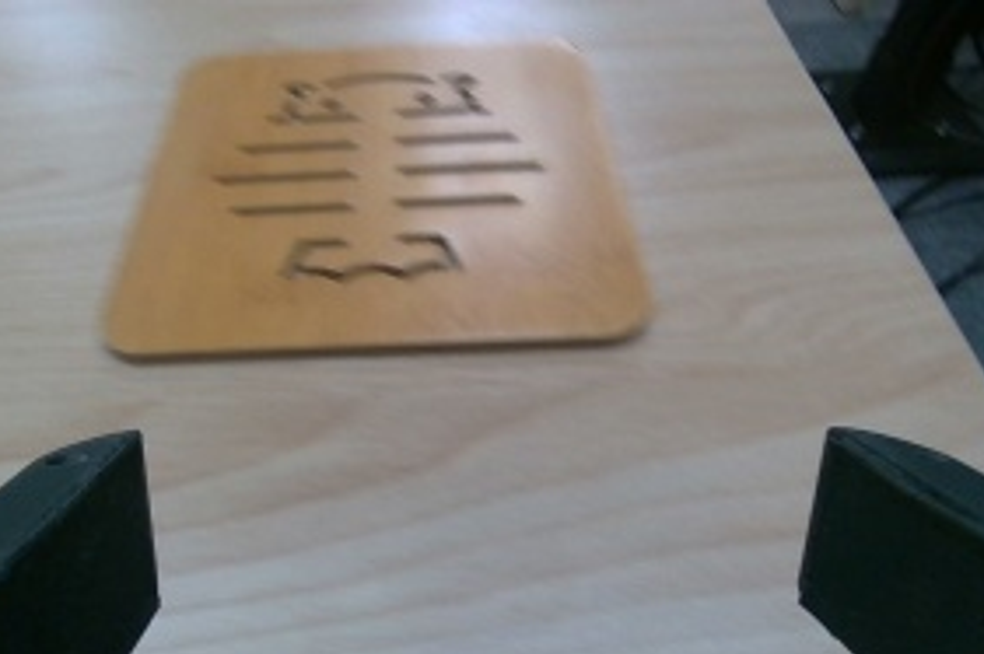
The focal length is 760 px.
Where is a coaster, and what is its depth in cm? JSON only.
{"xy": [383, 208], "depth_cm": 21.6}
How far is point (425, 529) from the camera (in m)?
0.16
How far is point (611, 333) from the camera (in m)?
0.18
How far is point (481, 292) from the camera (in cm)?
19.4
